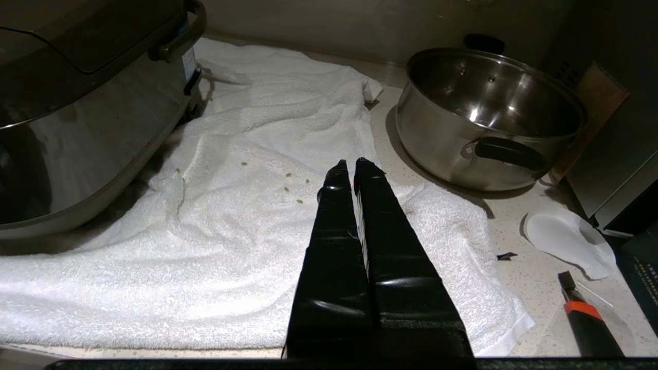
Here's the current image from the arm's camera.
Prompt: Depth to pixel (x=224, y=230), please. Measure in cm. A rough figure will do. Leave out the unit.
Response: 36

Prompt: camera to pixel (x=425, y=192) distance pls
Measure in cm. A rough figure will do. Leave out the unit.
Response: 34

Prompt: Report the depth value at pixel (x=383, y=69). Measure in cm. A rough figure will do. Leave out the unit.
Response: 67

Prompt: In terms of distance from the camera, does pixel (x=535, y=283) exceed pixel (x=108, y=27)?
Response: yes

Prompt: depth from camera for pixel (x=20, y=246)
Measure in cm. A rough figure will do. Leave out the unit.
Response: 33

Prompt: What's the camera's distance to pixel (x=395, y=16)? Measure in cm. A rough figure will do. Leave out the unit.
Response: 61

